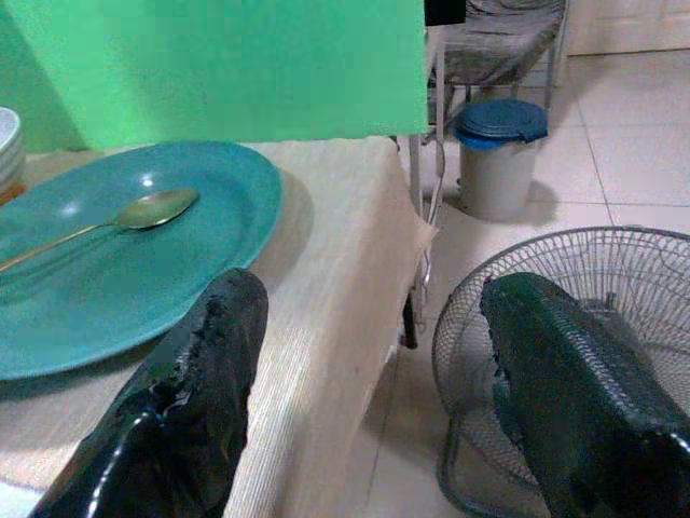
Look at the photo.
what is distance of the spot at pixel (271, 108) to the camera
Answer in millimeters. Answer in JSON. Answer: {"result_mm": 386}
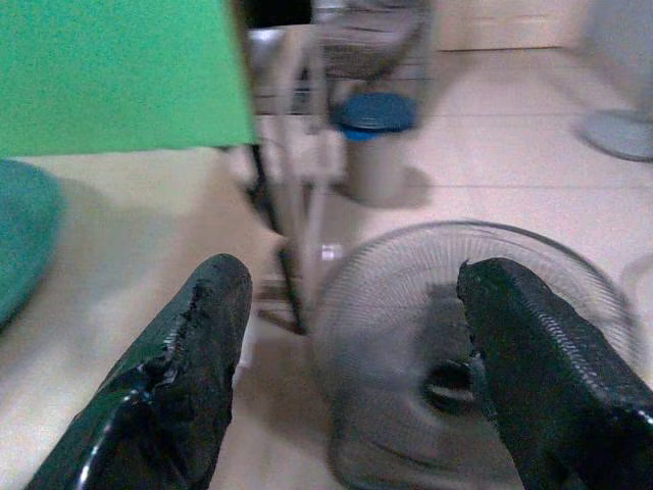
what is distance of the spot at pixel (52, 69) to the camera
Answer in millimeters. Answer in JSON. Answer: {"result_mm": 303}
